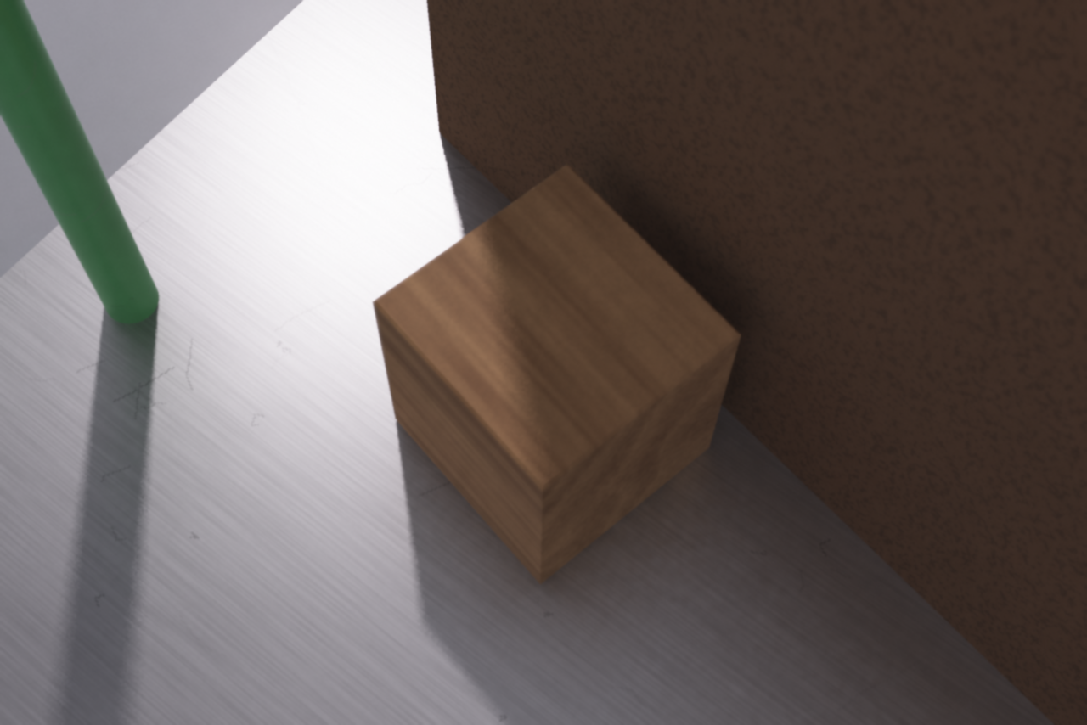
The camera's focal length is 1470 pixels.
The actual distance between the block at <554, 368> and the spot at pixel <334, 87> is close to 4.7 inches.
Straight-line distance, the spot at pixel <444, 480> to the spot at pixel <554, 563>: 1.2 inches.
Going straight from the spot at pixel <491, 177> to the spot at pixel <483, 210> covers 0.3 inches.
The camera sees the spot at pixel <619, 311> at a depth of 9.9 inches.
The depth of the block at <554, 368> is 9.7 inches.
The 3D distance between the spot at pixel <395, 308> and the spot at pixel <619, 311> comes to 1.5 inches.
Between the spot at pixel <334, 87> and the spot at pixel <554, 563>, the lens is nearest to the spot at pixel <554, 563>.
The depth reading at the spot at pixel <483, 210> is 12.6 inches.
